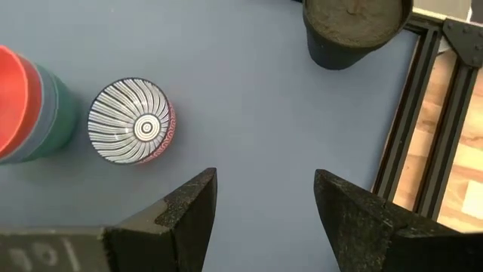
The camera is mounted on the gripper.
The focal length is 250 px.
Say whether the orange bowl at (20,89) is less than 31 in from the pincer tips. yes
